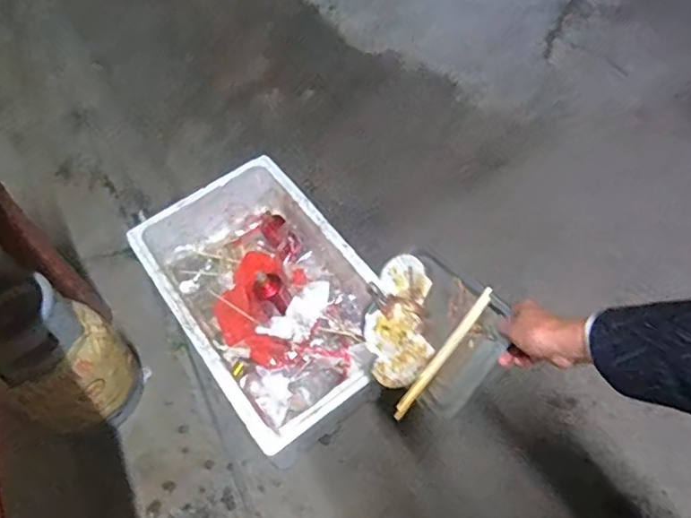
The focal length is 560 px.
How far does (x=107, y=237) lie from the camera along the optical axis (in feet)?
5.77

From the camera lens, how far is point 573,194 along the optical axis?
1974 millimetres

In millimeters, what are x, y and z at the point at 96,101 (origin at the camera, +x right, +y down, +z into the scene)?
(-976, -617, 2206)

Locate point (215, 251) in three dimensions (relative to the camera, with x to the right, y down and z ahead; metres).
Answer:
(-0.407, -0.024, 1.753)

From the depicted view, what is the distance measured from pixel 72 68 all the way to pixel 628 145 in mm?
2074

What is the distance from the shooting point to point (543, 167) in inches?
78.21

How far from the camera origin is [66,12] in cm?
219.8

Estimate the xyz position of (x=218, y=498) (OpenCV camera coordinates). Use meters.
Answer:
(-0.305, 0.576, 1.345)

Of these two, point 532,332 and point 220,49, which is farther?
point 220,49

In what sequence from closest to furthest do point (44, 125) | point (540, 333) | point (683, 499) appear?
point (540, 333)
point (683, 499)
point (44, 125)

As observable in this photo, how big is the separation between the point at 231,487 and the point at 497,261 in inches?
52.41

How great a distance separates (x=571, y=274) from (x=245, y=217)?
123.7cm

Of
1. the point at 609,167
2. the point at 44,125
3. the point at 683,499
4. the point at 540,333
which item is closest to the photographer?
the point at 540,333

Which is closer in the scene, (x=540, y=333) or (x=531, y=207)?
(x=540, y=333)

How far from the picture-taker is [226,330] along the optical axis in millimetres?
1488

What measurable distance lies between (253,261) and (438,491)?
798mm

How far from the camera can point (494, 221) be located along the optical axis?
84.63 inches

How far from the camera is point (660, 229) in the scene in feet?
6.18

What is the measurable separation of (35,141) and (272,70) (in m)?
0.95

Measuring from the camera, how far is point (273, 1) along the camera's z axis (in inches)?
92.80

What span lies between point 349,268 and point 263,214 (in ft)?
1.43

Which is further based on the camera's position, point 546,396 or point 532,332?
point 546,396

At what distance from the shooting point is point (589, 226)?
201.1 centimetres
